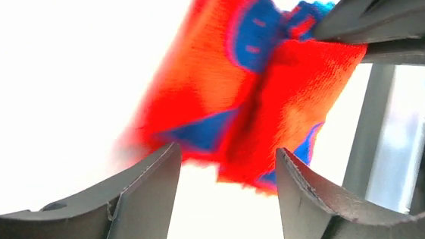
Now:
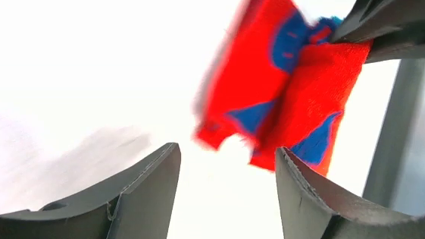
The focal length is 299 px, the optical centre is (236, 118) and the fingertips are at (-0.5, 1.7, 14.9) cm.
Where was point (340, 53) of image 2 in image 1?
[330, 54]
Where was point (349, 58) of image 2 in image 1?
[341, 61]
